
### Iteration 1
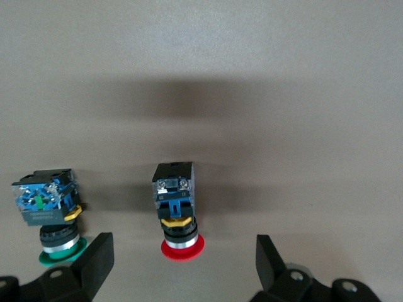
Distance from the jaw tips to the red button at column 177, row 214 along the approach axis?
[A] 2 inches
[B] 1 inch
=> [B]

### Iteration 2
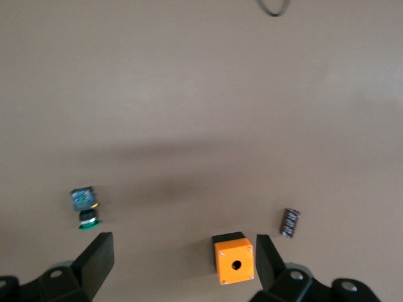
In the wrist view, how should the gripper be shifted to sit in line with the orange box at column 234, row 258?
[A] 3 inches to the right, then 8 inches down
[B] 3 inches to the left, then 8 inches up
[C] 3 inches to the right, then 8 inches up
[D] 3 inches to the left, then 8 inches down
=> [A]

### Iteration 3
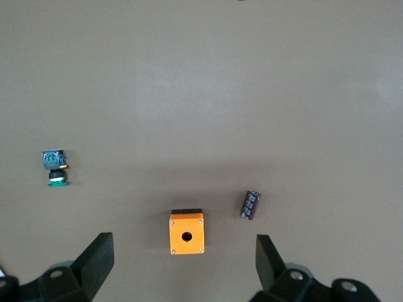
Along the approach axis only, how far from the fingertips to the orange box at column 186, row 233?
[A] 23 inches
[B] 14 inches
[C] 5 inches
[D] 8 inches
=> [B]
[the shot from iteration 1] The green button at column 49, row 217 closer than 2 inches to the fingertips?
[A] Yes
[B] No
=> [B]
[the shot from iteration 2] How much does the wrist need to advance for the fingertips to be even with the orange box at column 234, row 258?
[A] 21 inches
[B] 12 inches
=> [B]
